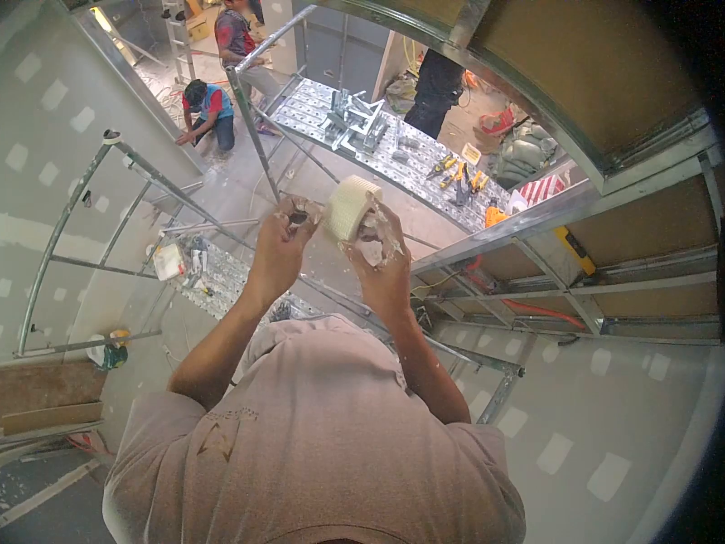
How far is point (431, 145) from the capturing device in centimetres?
133.8

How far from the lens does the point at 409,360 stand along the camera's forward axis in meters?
0.414

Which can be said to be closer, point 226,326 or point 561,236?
point 226,326

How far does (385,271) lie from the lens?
374 mm

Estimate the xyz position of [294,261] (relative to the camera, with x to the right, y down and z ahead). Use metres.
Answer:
(-0.084, -0.014, 0.342)

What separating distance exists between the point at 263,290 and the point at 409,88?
107.13 inches

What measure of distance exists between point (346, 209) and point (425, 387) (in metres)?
0.301

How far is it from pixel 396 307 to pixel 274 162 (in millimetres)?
2223

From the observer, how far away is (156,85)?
198.9cm

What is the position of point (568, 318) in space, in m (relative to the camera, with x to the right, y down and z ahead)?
(0.930, 0.186, 0.978)

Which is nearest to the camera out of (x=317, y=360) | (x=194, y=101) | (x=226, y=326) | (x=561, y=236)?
(x=226, y=326)

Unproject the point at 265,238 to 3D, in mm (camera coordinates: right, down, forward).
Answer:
(-121, -42, 332)

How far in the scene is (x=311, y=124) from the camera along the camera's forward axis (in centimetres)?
124.8

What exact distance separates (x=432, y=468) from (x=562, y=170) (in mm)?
2352

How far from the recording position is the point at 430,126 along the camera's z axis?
6.540 ft

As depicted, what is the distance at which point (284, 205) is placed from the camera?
0.347m

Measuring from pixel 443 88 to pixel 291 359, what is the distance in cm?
195.8

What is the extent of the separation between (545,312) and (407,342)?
105.9cm

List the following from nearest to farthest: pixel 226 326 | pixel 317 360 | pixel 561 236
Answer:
pixel 226 326
pixel 317 360
pixel 561 236

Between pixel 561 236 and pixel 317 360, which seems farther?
pixel 561 236

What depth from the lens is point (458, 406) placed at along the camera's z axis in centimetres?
42.8

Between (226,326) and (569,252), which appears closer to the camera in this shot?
(226,326)

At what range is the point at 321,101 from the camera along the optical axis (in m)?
1.266
